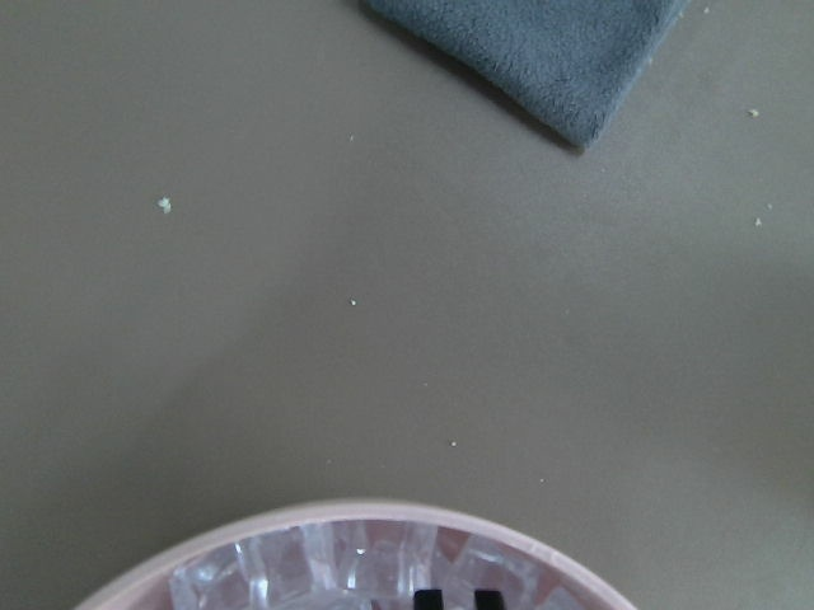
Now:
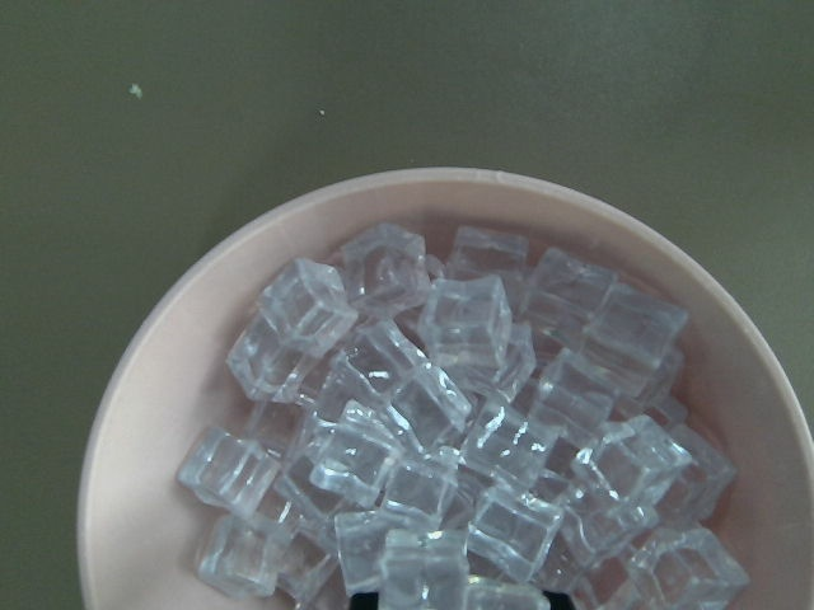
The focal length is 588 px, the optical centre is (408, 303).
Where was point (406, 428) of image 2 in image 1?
out of view
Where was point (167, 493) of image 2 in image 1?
out of view
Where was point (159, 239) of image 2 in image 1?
[131, 370]
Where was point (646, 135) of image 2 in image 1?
[655, 439]
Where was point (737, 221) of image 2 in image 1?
[710, 551]
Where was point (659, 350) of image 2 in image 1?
out of view
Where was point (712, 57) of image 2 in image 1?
[733, 388]
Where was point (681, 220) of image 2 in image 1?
[661, 533]
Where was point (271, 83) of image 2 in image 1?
[315, 253]
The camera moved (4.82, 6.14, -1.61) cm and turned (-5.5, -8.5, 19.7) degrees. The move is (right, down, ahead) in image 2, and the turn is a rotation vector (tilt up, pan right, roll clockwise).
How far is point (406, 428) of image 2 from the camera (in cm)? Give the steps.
Match in image 1: out of view, so can't triangulate
Depth by eye ~ 19.2 cm
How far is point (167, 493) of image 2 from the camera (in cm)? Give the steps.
Match in image 1: out of view, so can't triangulate
Depth by eye ~ 19.6 cm
